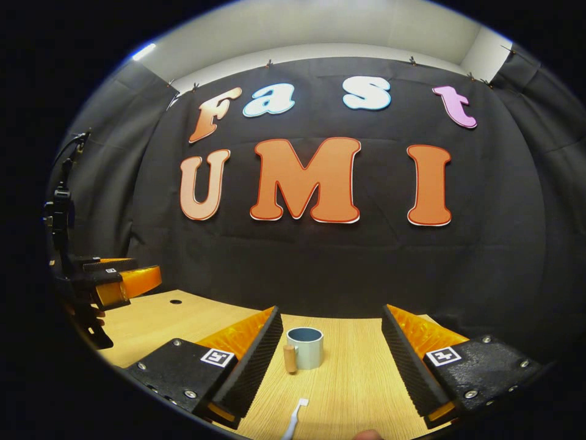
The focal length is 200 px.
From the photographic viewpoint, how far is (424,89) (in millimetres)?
464

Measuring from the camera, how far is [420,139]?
47.7 centimetres

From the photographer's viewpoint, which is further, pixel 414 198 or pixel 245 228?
pixel 245 228

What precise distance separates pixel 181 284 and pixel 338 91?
106.6 cm

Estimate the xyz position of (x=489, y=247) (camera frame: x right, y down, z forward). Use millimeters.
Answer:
(636, 100, 393)

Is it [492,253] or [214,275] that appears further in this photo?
[214,275]

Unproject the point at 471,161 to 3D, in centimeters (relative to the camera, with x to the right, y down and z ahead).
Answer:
(57.6, -23.4, 41.9)

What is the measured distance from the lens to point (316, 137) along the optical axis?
0.58 metres

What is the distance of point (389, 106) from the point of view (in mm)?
509

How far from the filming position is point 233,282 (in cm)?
65.4

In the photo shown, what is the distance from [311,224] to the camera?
1.883ft

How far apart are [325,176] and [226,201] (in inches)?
13.95

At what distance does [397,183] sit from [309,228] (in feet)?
0.99

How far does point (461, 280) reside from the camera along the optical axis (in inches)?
16.79

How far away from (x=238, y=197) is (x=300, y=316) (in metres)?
0.49

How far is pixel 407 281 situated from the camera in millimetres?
487

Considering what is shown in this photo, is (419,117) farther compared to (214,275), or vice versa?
(214,275)

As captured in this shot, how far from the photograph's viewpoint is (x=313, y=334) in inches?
12.52

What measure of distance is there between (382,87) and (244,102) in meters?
0.56

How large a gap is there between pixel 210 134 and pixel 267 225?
527mm

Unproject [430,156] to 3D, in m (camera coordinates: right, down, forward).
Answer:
(0.414, -0.234, 0.467)
